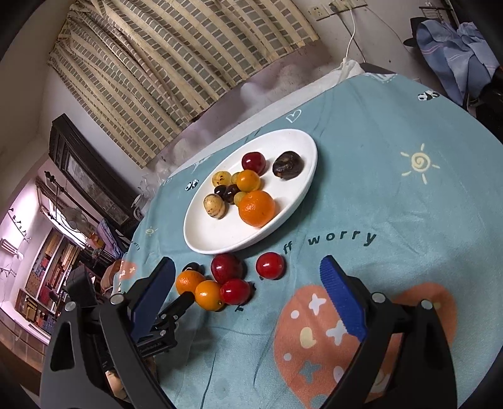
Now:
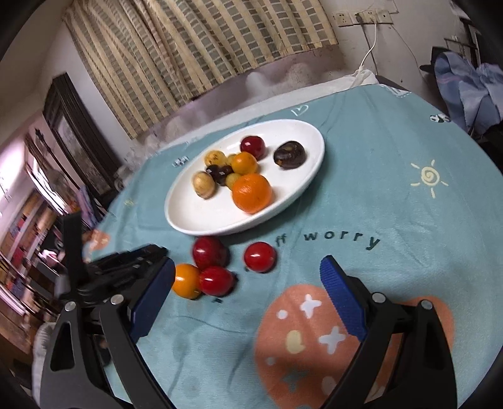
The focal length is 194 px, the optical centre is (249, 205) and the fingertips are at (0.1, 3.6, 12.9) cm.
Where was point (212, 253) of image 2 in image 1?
[229, 267]
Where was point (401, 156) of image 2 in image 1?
[391, 146]
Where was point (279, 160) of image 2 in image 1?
[278, 172]
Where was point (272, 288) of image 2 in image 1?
[284, 292]
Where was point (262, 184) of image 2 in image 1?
[264, 200]
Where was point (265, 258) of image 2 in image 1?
[274, 266]
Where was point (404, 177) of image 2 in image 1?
[395, 168]
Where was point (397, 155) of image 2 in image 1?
[387, 146]
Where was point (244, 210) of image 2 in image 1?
[252, 225]
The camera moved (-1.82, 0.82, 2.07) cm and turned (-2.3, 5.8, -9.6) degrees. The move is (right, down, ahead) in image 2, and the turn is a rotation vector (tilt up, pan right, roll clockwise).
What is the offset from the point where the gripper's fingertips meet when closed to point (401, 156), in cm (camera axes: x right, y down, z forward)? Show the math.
In image 1: (391, 146)
Lens distortion: too large to triangulate
Depth ≈ 16.2 cm
Right of the camera ≈ 17.2 cm
Down from the camera ≈ -5.5 cm
From the fingertips = (right, down, depth) − fingertips = (17.2, -5.5, 16.2) − (0.1, 3.6, 12.9) = (17.1, -9.1, 3.3) cm
Between the fingers? no
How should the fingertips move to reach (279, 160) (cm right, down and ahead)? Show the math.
In image 1: (278, 172)
Lens distortion: small
With the camera's turn undone = (278, 172) rotated by (2.3, -5.8, 9.6) degrees = (264, 168)
Parallax in x = 264 − 279 = -15 px
Pixels from centre = 264 − 249 = 15 px
Depth = (focal length × move right − pixels from centre × move ahead) / parallax = (194 × (-1.82) − 15 × 2.07) / (-15) = (-353.08 − 31.05) / (-15) = -384.13 / (-15) = 25.6 cm
Right of the camera ≈ 4.1 cm
Down from the camera ≈ -6.1 cm
From the fingertips = (right, down, depth) − fingertips = (4.1, -6.1, 25.6) − (0.1, 3.6, 12.9) = (4.0, -9.7, 12.7) cm
Between the fingers? no
